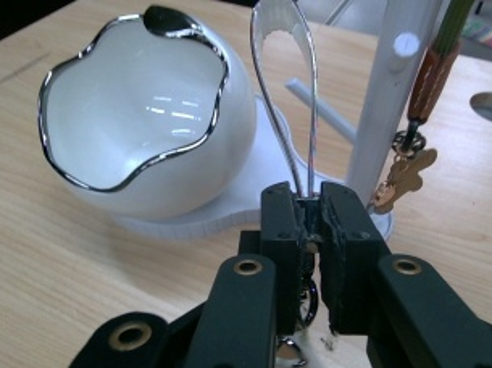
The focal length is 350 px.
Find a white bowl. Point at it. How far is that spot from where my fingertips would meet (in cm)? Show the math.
Where the fingertips would meet: at (304, 213), depth ≈ 11.2 cm
White bowl: at (147, 107), depth ≈ 26.1 cm
Forward = object depth - fingertip depth = 26.1 - 11.2 = 14.9 cm
Right of the fingertips ≈ -10.5 cm
Down from the fingertips ≈ -7.1 cm
Total distance = sqrt(forward^2 + right^2 + down^2) = sqrt(14.9^2 + (-10.5)^2 + (-7.1)^2) = 19.6 cm
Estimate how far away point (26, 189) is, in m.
0.276
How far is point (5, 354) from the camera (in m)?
0.200
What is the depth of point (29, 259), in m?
0.238
